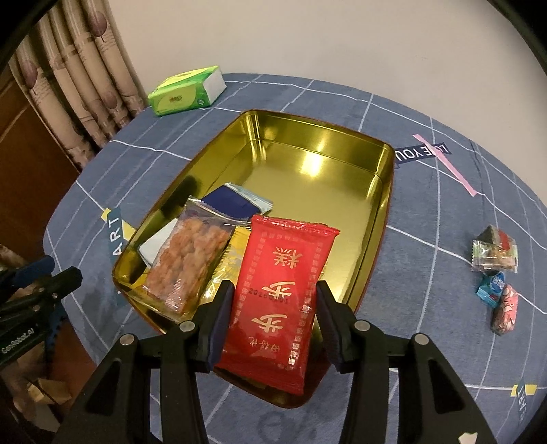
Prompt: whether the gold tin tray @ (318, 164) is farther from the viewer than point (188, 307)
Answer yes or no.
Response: Yes.

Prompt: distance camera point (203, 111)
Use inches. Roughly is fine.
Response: 13 in.

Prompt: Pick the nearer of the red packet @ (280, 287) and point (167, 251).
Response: The red packet @ (280, 287).

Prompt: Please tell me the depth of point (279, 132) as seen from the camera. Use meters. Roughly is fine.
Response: 0.23 m.

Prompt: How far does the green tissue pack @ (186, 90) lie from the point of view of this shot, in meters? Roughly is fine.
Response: 0.30 m.

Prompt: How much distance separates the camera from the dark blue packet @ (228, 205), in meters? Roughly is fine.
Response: 0.19 m.

